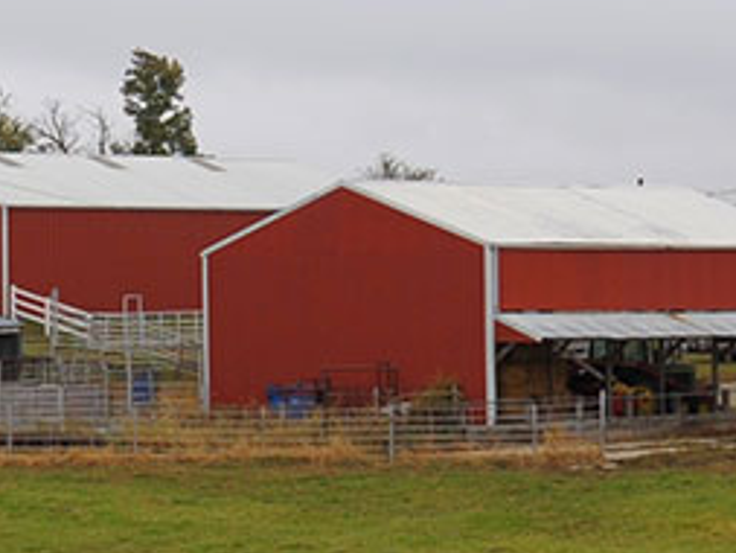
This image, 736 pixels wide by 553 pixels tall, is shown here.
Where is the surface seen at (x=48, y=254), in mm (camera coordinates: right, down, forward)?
(-7091, -483, 67288)

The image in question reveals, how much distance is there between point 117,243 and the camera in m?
69.0

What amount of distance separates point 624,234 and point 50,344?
44.7 feet

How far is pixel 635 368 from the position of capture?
56.8m

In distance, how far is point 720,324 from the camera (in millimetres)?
56174

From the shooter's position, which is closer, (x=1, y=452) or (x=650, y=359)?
(x=1, y=452)

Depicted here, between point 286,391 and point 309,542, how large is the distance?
64.2 feet

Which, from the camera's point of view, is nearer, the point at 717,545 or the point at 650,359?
the point at 717,545

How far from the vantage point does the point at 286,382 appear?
55338 millimetres

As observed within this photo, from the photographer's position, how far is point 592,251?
180 ft

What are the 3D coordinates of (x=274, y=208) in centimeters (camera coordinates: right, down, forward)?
(-223, -163, 7271)

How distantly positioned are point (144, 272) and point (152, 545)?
34522mm

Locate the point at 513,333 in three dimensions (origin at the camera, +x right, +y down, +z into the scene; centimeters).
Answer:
(248, 97, 5211)

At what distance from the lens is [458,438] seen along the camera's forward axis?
49473mm

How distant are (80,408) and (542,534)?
57.3 ft

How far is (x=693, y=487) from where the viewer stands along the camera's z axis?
140ft

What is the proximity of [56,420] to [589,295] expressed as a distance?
33.4 ft

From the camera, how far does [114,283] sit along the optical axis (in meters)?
68.7

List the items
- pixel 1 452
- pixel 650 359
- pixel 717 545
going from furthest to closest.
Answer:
pixel 650 359
pixel 1 452
pixel 717 545

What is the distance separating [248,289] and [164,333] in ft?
27.9

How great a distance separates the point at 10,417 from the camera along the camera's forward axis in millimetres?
51327

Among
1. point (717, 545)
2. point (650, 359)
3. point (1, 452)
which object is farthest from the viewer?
point (650, 359)

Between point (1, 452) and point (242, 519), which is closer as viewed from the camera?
point (242, 519)
